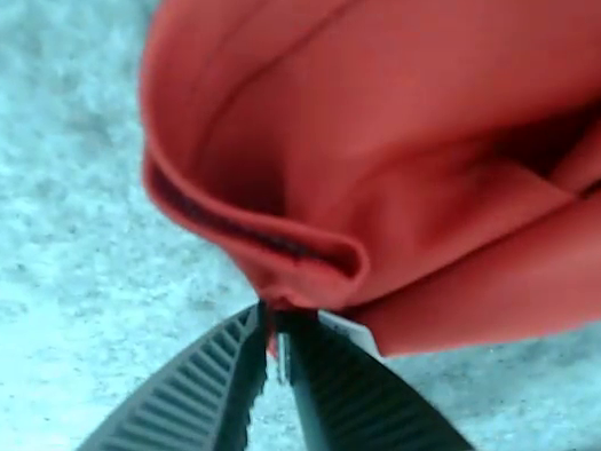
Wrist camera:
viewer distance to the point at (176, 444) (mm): 84
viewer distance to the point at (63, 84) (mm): 82
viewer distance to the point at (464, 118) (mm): 90
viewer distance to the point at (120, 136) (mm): 90
